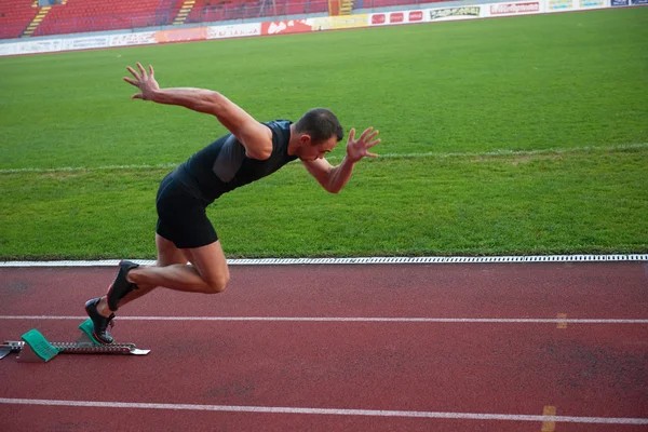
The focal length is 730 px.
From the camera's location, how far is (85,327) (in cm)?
611

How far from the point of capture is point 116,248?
358 inches

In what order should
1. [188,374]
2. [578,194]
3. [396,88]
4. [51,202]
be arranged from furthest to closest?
[396,88], [51,202], [578,194], [188,374]

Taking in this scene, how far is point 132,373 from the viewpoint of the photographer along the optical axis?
5.75 metres

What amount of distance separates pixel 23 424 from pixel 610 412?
3.96 m

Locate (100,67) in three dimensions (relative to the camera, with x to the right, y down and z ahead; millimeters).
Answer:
(-9327, -6210, 30641)

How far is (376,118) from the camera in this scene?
52.3ft

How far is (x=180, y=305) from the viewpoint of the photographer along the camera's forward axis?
713 cm

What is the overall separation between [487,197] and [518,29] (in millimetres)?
22141

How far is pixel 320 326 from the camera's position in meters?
6.36

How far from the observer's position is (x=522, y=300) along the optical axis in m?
6.60

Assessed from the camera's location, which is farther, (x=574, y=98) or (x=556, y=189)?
(x=574, y=98)

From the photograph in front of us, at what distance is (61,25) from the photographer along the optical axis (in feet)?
166

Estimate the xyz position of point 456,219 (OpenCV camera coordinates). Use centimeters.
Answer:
(165, 5, 913)

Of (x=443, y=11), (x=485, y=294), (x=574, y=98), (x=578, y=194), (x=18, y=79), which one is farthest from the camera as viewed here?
(x=443, y=11)

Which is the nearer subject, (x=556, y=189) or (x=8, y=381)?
(x=8, y=381)

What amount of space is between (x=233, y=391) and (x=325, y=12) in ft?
133

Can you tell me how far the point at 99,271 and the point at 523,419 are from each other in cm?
531

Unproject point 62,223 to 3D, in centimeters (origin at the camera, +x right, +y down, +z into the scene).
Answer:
(-369, 10, 1033)

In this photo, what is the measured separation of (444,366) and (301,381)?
3.50 feet

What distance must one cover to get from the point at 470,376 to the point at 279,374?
142 centimetres

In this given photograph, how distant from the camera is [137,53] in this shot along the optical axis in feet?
119

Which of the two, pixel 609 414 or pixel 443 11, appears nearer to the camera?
pixel 609 414
